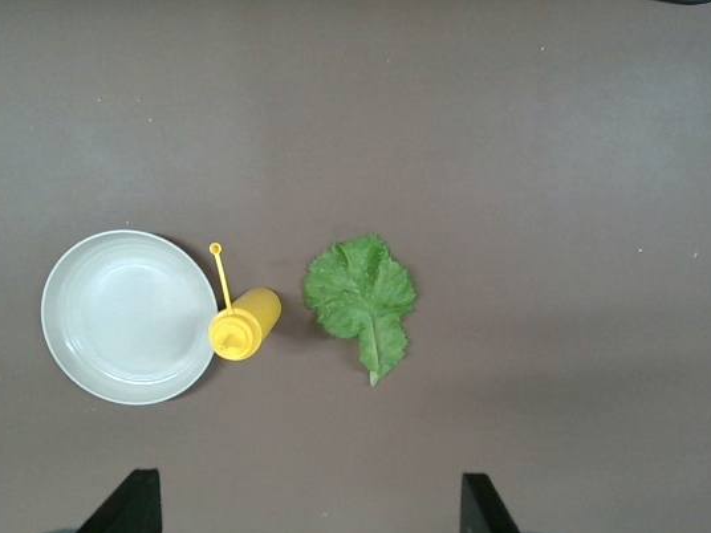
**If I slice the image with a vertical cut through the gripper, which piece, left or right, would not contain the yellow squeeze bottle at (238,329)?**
right

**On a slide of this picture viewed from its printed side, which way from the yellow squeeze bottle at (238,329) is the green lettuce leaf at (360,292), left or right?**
right

